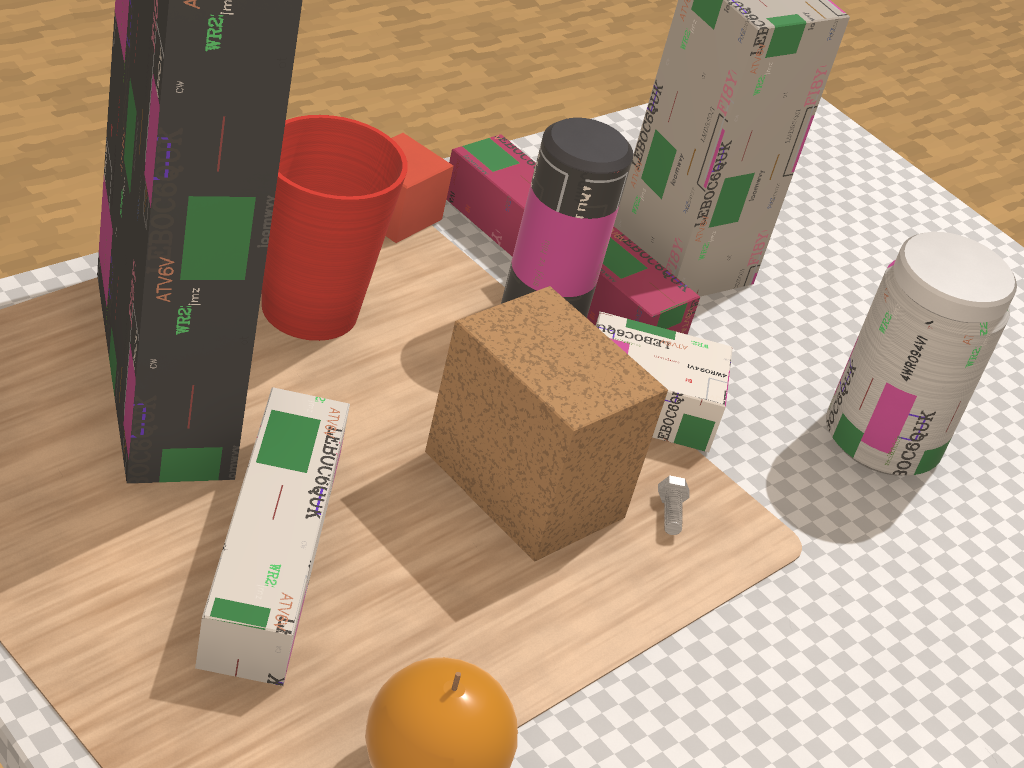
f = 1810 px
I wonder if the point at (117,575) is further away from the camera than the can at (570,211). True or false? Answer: False
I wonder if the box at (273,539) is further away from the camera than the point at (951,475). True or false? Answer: False
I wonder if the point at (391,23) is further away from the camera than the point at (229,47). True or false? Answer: True
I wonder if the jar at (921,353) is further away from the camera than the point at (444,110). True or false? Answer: False
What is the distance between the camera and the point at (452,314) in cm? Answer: 111 cm
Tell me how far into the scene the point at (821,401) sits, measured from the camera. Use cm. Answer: 112 cm
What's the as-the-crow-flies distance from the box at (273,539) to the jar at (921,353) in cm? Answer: 38 cm
